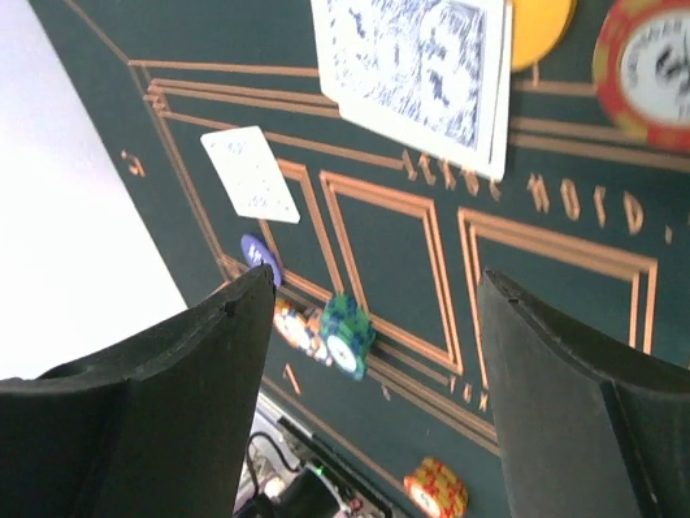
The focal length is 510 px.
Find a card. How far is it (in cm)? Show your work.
Location: (241, 154)
Endpoints: (229, 131), (272, 218)
Size in the image = sqrt((272 - 229)^2 + (218 - 131)^2) = 97 px
Physical size ≈ 6.5 cm
Distance = focal length * physical size / size in the image = 510 * 6.5 / 97 = 34.2 cm
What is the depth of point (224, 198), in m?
0.392
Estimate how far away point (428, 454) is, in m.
0.365
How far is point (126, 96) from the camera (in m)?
0.436
